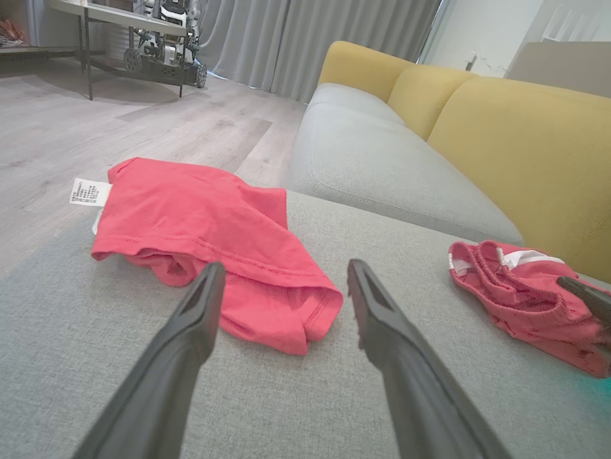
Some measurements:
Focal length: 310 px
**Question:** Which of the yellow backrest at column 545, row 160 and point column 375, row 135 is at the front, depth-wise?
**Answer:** When the yellow backrest at column 545, row 160 and point column 375, row 135 are compared by distance to the camera, the closer is the yellow backrest at column 545, row 160.

